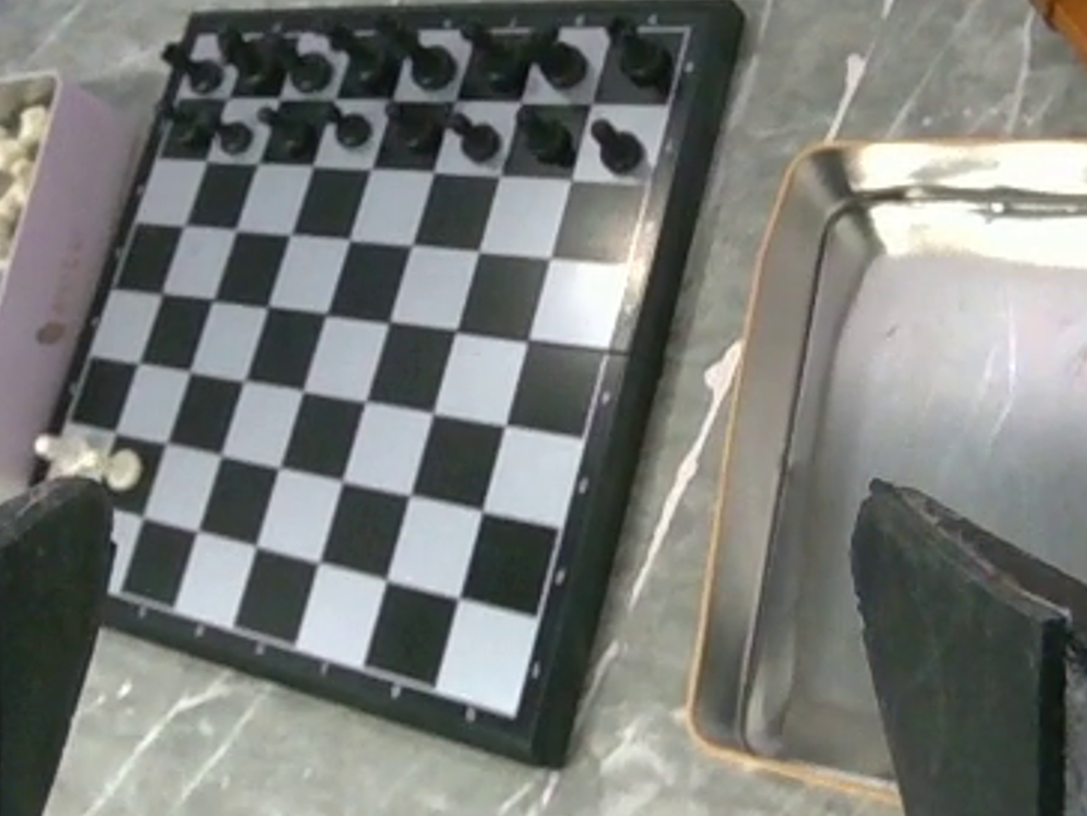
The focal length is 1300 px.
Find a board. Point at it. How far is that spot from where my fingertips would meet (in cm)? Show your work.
Where the fingertips would meet: pixel (478, 509), depth ~ 14.9 cm
Board: pixel (368, 354), depth ~ 50.9 cm
Forward = object depth - fingertip depth = 50.9 - 14.9 = 36.0 cm
Right of the fingertips ~ -5.7 cm
Down from the fingertips ~ -1.6 cm
Total distance = sqrt(forward**2 + right**2 + down**2) = sqrt(36.0**2 + (-5.7)**2 + (-1.6)**2) = 36.5 cm
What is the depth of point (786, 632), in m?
0.411
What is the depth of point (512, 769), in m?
0.444
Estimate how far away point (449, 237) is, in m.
0.508
